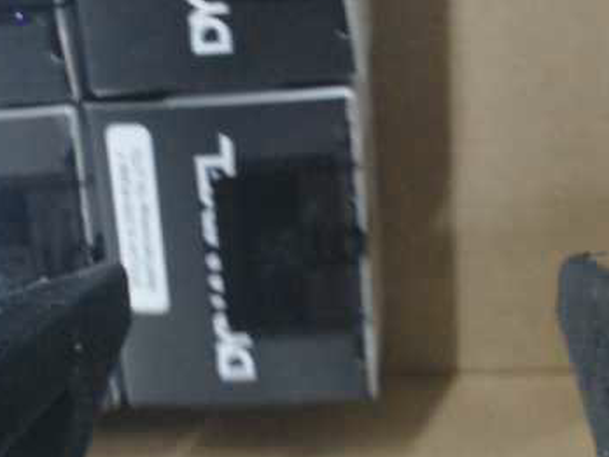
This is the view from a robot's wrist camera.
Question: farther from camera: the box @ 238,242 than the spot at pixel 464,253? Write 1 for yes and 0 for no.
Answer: 0

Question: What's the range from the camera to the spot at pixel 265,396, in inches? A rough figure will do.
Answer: About 9 inches.

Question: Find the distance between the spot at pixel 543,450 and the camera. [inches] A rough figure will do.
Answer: About 9 inches.

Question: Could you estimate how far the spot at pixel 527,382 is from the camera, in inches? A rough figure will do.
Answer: About 10 inches.

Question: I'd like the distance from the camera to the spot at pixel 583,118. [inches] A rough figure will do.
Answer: About 10 inches.

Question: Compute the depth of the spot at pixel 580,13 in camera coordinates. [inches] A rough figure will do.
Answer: About 9 inches.

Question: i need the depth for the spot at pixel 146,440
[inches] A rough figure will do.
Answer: About 10 inches.

